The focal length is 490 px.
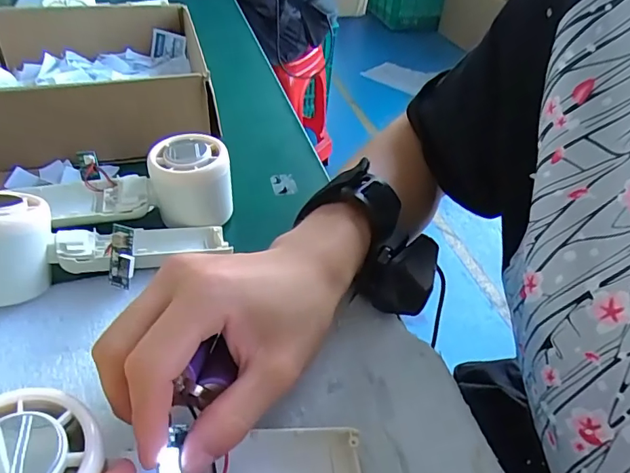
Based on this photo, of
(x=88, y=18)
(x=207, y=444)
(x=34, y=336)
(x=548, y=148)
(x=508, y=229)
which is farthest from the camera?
(x=88, y=18)

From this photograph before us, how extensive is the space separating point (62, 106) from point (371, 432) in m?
0.324

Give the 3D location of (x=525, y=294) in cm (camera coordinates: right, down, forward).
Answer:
(11.1, 3.0, 26.4)

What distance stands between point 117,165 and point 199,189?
0.124 m

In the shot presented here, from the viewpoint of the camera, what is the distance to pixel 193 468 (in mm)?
188

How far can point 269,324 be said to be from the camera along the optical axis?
0.206 meters

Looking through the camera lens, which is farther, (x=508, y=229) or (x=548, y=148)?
(x=508, y=229)

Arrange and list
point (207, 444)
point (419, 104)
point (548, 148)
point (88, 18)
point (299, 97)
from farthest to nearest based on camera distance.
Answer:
point (299, 97) > point (88, 18) > point (419, 104) > point (548, 148) > point (207, 444)

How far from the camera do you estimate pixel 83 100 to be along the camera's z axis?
0.375m

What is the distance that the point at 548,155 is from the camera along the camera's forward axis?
24.5 centimetres

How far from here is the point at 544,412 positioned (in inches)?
10.06

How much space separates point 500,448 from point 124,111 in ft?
1.282

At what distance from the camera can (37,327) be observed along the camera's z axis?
27.4 cm

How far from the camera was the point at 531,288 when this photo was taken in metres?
0.258

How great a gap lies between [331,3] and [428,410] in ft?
4.506

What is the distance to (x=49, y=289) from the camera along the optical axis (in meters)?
0.297

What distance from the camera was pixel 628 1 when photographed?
8.95 inches

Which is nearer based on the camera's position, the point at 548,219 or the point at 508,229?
the point at 548,219

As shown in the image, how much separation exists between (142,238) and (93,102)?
129 mm

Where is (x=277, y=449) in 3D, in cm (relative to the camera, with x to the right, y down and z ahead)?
(-1.8, 9.8, 22.3)

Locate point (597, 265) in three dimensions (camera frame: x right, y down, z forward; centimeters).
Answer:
(13.3, 1.4, 24.0)

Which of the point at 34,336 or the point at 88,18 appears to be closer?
the point at 34,336

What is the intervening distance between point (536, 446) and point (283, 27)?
1252mm
